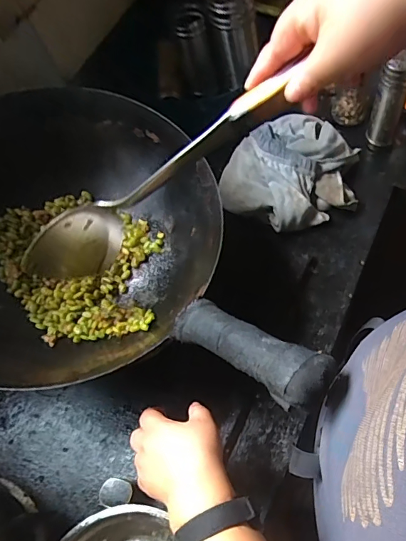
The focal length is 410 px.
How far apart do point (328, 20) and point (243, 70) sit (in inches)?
20.33

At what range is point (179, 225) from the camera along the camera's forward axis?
607 mm

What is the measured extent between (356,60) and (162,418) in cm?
37.7

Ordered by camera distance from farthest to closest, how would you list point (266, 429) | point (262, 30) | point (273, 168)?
point (262, 30)
point (273, 168)
point (266, 429)

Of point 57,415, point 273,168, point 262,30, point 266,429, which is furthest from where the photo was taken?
point 262,30

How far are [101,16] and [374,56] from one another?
0.706m

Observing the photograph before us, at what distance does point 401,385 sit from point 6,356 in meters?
0.465

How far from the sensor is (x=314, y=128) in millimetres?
716

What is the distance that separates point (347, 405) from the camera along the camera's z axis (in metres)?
0.313

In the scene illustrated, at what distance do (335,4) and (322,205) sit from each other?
1.320 feet

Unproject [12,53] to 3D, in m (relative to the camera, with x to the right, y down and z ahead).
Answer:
(-0.249, -0.294, 0.752)

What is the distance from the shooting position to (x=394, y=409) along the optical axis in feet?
0.549

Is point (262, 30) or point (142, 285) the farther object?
point (262, 30)

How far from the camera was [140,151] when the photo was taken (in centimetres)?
63.3

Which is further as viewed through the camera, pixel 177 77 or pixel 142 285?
pixel 177 77

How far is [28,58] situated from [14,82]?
0.051 m

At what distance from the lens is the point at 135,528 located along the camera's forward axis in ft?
1.583

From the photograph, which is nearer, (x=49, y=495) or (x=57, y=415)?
(x=49, y=495)

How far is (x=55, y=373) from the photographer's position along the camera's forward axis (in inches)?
19.38

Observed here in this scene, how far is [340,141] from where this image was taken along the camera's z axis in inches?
28.06

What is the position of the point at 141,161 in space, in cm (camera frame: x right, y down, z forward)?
(-6.8, -13.5, 63.6)

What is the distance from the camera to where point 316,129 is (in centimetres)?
71.8

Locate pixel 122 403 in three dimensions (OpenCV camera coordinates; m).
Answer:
(-0.102, 0.192, 0.592)
